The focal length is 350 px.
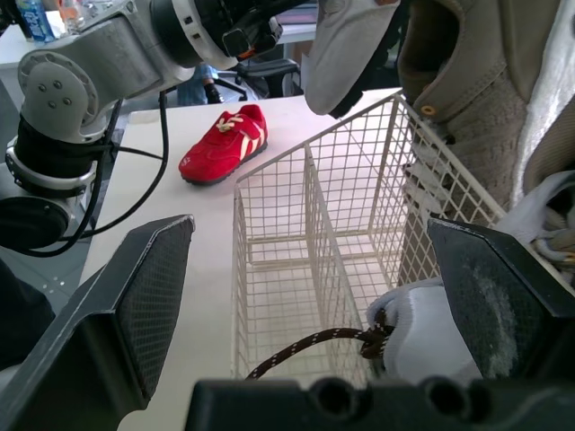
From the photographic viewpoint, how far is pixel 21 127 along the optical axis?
252mm

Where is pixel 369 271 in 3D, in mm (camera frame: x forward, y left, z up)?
(369, -87, -62)

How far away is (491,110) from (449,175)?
1.71 inches

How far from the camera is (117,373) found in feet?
0.20

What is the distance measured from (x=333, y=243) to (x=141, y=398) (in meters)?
0.14

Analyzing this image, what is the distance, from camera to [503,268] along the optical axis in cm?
6.8

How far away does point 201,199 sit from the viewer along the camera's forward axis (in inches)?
18.58

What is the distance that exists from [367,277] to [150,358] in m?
0.32

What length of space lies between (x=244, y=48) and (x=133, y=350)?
0.18m

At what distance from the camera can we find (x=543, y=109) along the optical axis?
7.80 inches

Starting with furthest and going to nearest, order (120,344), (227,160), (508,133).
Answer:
(227,160)
(508,133)
(120,344)

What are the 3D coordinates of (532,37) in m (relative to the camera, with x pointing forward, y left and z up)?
(0.178, -0.126, 0.089)

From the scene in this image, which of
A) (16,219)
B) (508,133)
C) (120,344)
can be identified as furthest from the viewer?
(16,219)

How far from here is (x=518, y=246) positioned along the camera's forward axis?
0.07 metres

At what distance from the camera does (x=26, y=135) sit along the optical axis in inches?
9.87

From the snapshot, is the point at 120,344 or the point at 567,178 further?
the point at 567,178

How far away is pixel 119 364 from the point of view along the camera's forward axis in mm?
62

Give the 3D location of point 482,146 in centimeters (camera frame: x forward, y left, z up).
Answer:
(20.8, -11.6, 3.9)

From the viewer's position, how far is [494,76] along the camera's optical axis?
18.7cm

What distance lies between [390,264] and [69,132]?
1.015 ft

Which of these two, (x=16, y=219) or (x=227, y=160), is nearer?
(x=16, y=219)

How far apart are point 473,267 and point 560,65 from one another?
17.6cm
